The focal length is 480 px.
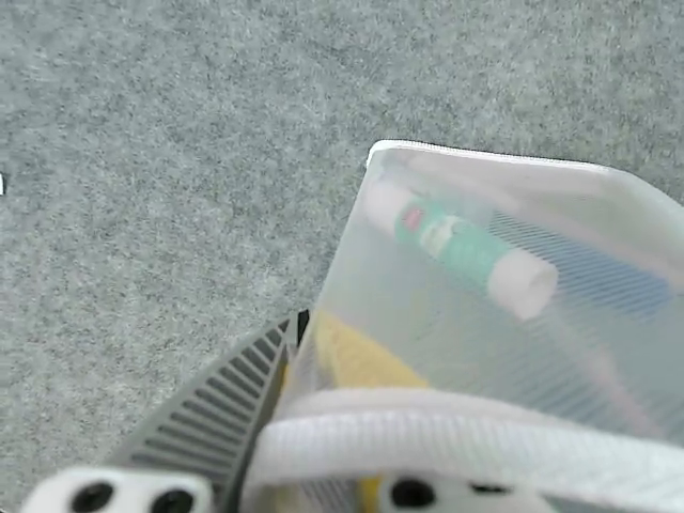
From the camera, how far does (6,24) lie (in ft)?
0.66

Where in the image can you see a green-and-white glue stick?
(463, 249)

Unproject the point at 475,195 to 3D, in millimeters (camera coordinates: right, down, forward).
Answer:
(53, -25, 194)

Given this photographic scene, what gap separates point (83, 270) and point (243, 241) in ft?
0.24

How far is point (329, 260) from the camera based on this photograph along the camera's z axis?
240mm

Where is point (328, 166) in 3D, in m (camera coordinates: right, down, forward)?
(-0.007, -0.044, 0.232)

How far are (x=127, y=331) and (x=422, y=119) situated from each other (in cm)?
17.5

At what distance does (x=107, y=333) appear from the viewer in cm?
23.2

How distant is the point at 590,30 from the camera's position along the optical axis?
0.777 ft

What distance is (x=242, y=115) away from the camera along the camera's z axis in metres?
0.22

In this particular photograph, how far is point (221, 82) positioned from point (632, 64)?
0.20m

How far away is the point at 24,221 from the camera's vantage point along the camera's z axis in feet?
0.71

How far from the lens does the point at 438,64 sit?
23.0cm

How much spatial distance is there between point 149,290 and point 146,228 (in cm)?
3.0

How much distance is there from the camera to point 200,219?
0.749ft
